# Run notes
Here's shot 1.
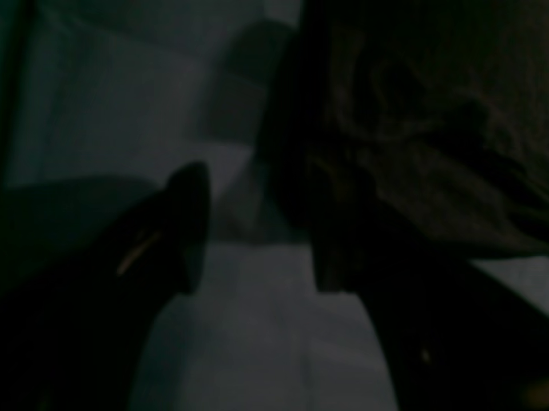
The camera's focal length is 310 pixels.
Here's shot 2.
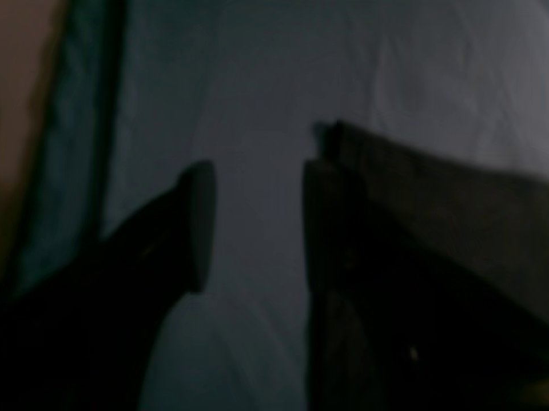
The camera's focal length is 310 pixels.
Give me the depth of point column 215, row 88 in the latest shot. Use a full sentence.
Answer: The camera's distance to point column 215, row 88 in the latest shot comes out to 16.0 cm.
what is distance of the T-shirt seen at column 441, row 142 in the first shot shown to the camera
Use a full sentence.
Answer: By my estimate, the T-shirt seen at column 441, row 142 in the first shot shown is 18.8 cm from the camera.
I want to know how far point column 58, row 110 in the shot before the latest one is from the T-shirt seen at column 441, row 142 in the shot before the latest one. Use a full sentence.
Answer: The estimated distance from the T-shirt seen at column 441, row 142 in the shot before the latest one to point column 58, row 110 in the shot before the latest one is 19.2 cm.
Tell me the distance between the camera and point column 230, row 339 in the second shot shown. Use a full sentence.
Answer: The z-distance from the camera to point column 230, row 339 in the second shot shown is 16.5 cm.
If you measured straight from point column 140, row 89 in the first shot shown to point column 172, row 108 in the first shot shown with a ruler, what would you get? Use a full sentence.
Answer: The estimated distance from point column 172, row 108 in the first shot shown to point column 140, row 89 in the first shot shown is 1.3 cm.
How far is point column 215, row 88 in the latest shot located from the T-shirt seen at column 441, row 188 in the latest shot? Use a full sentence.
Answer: In the real scene, point column 215, row 88 in the latest shot and the T-shirt seen at column 441, row 188 in the latest shot are separated by 19.7 cm, point to point.
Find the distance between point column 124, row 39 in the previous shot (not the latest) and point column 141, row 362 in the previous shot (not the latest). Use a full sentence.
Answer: The estimated distance from point column 141, row 362 in the previous shot (not the latest) to point column 124, row 39 in the previous shot (not the latest) is 12.2 cm.
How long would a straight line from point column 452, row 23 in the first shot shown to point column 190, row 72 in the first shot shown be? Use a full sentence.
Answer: Point column 452, row 23 in the first shot shown and point column 190, row 72 in the first shot shown are 17.0 cm apart.
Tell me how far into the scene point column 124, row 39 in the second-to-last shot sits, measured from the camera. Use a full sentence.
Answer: The range from the camera to point column 124, row 39 in the second-to-last shot is 11.1 cm.
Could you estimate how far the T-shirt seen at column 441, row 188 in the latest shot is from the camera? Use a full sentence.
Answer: The camera's distance to the T-shirt seen at column 441, row 188 in the latest shot comes out to 25.5 cm.
